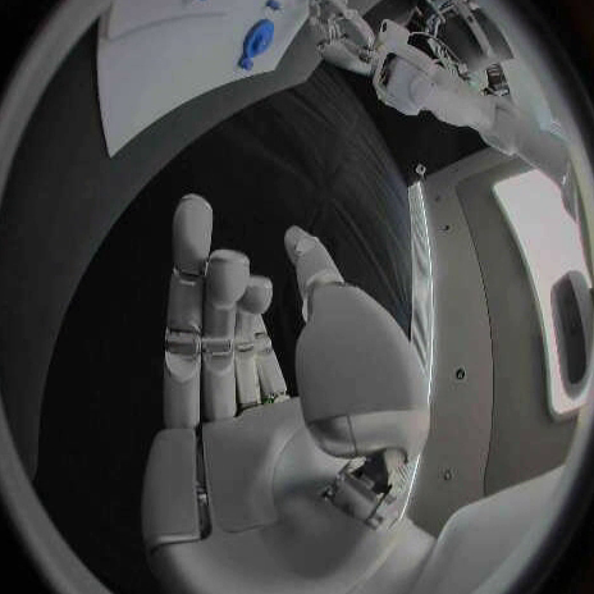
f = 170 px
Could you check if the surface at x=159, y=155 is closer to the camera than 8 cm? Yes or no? No
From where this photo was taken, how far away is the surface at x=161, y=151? The surface at x=161, y=151 sits about 18.6 cm away.
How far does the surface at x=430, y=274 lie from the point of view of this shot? The surface at x=430, y=274 sits about 144.5 cm away.
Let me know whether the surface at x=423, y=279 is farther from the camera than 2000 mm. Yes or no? No
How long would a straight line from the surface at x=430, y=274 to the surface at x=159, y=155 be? Just about 202.1 cm.
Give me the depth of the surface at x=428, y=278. The camera is 141.9 cm from the surface at x=428, y=278.
